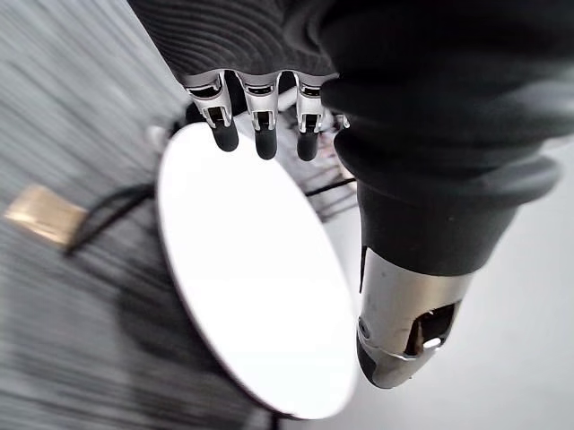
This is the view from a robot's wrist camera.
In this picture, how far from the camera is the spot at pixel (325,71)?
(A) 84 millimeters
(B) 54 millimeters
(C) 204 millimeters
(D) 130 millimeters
(A) 84 millimeters
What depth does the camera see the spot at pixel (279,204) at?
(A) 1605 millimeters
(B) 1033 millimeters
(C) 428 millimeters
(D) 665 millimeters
(D) 665 millimeters
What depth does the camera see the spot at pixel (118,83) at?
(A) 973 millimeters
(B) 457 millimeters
(A) 973 millimeters
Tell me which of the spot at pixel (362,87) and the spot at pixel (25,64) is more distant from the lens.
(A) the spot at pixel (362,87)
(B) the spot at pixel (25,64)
(B) the spot at pixel (25,64)
